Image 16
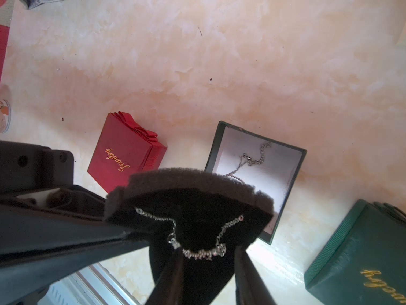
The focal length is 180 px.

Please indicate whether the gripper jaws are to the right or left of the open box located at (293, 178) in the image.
left
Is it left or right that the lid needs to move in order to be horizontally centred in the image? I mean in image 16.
left
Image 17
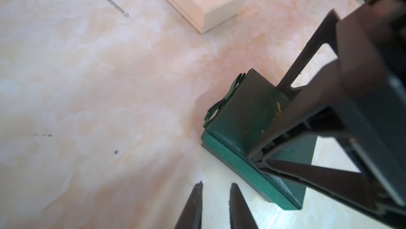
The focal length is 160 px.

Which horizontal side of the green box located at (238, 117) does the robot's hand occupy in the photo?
left
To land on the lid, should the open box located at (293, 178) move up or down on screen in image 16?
down
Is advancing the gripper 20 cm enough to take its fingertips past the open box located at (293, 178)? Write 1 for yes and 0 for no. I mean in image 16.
1
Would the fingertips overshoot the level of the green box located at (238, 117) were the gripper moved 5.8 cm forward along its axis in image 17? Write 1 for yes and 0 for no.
1
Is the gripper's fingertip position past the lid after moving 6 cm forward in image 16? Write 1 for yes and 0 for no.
1
